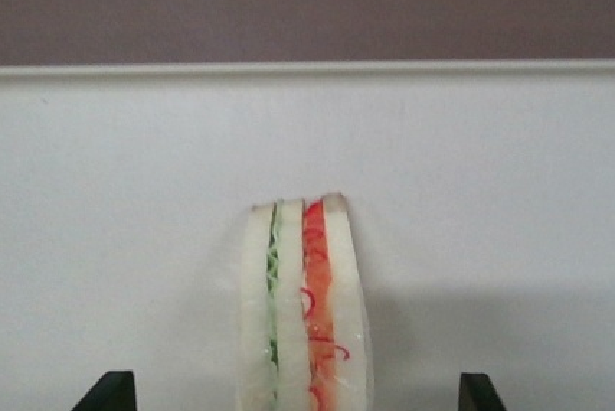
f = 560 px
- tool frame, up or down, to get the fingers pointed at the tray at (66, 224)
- The gripper should go up.
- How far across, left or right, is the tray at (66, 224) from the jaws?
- It comes to 12.0 centimetres to the left.
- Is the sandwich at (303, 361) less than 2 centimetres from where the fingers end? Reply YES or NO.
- NO
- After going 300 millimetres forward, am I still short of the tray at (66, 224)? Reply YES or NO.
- NO
